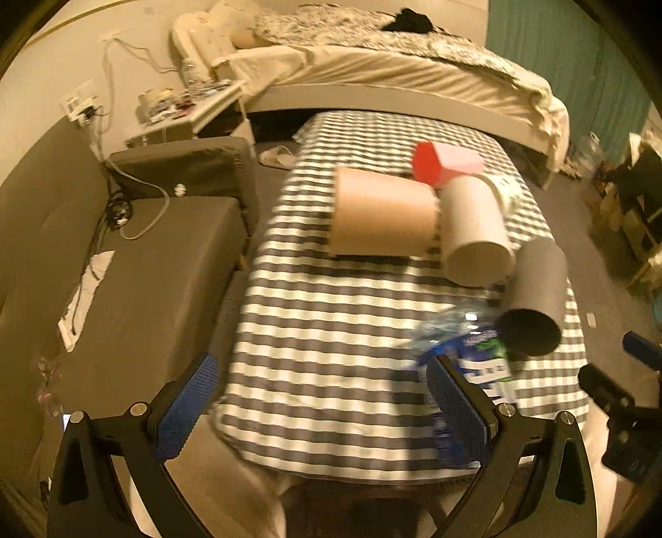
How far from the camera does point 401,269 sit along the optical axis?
0.243 metres

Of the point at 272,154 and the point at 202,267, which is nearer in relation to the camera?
the point at 202,267

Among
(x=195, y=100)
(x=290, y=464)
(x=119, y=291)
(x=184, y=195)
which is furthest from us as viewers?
(x=195, y=100)

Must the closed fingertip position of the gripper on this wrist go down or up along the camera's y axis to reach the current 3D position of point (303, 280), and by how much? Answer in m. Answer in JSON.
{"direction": "up", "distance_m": 0.038}

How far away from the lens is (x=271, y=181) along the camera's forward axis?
1123mm

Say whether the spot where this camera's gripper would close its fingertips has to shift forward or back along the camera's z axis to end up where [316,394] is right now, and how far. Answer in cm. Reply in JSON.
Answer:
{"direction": "forward", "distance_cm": 5.9}

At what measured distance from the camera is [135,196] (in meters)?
0.679

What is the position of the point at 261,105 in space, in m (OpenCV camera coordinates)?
(-0.307, -0.918, 1.055)

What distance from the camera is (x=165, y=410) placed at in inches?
2.57

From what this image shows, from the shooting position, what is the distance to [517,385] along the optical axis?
0.563 feet

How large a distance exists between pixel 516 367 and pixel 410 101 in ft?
4.006

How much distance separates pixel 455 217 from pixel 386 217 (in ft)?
0.239

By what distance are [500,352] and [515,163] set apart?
166.5cm

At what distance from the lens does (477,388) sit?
77mm

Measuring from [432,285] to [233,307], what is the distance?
2.258ft

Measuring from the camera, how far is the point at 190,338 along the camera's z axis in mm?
491

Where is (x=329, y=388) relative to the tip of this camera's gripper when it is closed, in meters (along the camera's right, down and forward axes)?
(0.007, 0.049, 0.061)

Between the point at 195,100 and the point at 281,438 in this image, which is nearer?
the point at 281,438

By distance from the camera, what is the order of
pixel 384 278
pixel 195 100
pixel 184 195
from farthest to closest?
pixel 195 100 → pixel 184 195 → pixel 384 278

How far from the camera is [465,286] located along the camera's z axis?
230 mm

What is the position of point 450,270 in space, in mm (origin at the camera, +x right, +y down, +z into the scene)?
(120, -12, 215)

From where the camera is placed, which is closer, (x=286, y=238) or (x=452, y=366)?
(x=452, y=366)

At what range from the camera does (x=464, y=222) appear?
0.636ft

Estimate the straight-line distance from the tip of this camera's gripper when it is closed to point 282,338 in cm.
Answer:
9.0

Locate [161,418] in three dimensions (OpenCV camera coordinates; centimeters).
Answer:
(-5.1, 4.3, 6.1)

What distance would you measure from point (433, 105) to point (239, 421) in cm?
134.8

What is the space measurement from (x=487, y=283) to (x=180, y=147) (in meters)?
0.777
